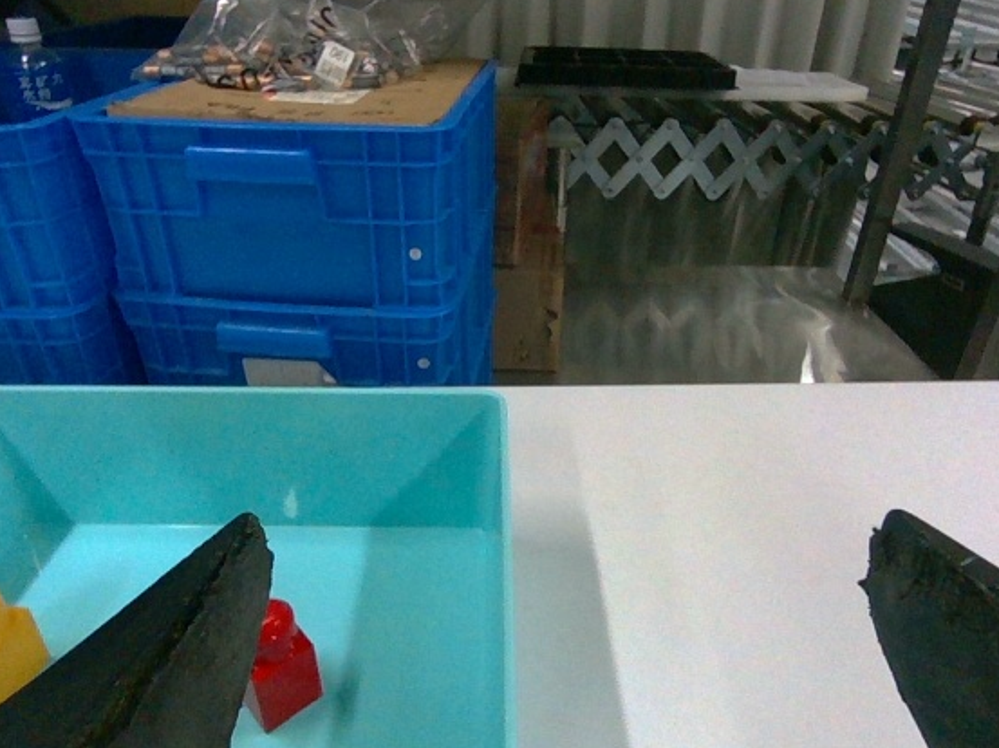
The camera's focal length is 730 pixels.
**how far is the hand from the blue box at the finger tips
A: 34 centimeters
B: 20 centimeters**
A: 34 centimeters

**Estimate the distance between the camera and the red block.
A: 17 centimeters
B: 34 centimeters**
B: 34 centimeters

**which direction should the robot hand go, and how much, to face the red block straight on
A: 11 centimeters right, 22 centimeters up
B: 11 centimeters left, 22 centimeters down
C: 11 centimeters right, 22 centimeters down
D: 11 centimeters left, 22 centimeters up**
B: 11 centimeters left, 22 centimeters down

